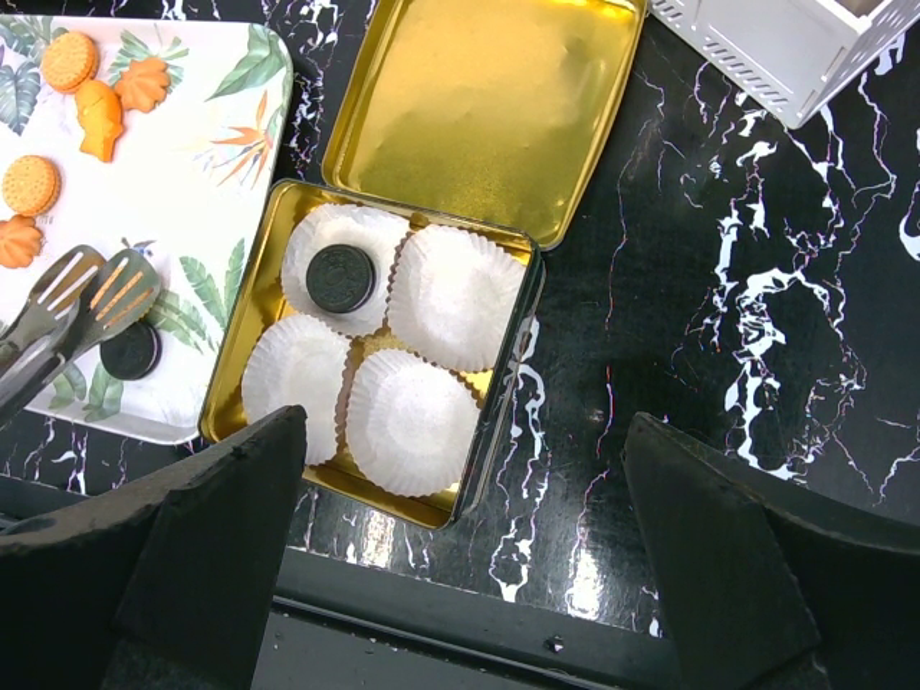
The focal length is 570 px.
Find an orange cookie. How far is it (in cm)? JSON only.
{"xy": [33, 178], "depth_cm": 43.3}
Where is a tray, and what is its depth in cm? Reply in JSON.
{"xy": [180, 193], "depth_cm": 41.5}
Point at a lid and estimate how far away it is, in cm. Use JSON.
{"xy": [480, 107], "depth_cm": 36.7}
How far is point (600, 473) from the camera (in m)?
0.331
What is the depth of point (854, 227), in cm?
30.9
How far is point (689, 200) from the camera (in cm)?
33.2
